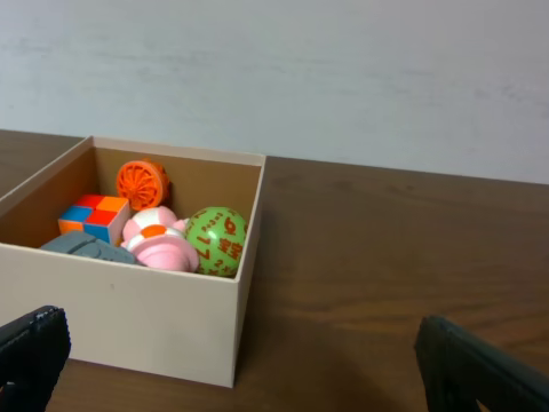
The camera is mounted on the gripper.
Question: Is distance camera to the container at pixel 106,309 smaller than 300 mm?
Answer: yep

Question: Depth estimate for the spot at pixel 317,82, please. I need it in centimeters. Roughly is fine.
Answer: 54 cm

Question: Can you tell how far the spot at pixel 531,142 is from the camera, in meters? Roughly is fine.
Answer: 0.58 m

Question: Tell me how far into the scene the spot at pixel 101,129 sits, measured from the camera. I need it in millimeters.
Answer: 593 mm

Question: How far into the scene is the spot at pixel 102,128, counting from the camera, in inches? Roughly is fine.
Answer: 23 in

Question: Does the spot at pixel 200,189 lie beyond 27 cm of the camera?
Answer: yep

